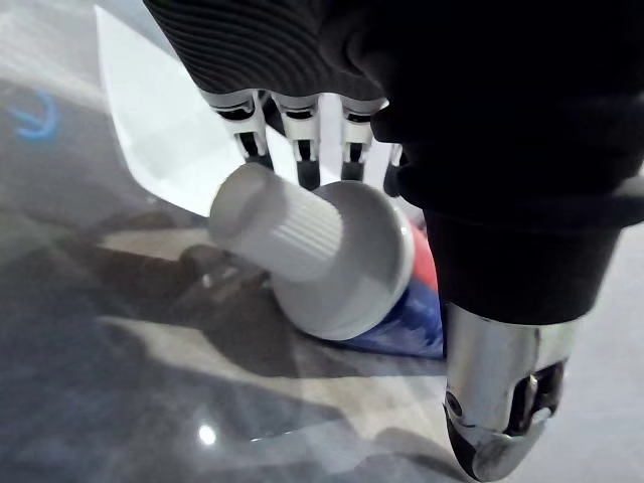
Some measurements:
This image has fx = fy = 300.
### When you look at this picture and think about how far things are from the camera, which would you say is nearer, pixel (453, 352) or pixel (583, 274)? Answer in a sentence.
Of the two, pixel (453, 352) and pixel (583, 274), the one nearest the camera is pixel (583, 274).

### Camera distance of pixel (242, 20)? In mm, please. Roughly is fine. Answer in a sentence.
Looking through the camera, pixel (242, 20) is about 66 mm away.

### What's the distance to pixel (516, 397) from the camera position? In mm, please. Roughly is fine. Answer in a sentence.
Looking through the camera, pixel (516, 397) is about 86 mm away.

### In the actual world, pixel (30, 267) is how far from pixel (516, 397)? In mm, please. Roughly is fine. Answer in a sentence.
The direct distance between pixel (30, 267) and pixel (516, 397) works out to 137 mm.

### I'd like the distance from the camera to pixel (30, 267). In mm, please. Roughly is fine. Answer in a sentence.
Looking through the camera, pixel (30, 267) is about 81 mm away.

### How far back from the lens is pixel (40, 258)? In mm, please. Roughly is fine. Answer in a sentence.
From the look of it, pixel (40, 258) is 84 mm from the camera.

